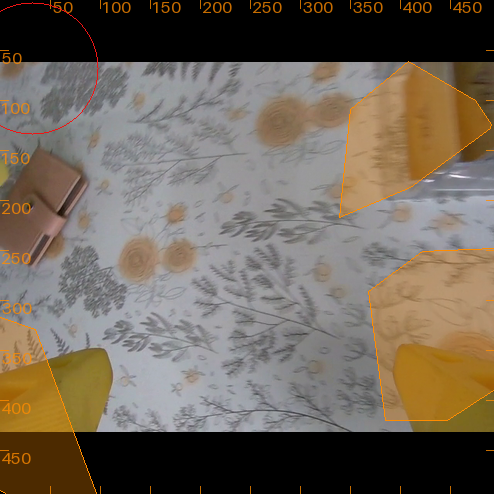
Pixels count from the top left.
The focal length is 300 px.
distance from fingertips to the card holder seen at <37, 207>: 294 mm.
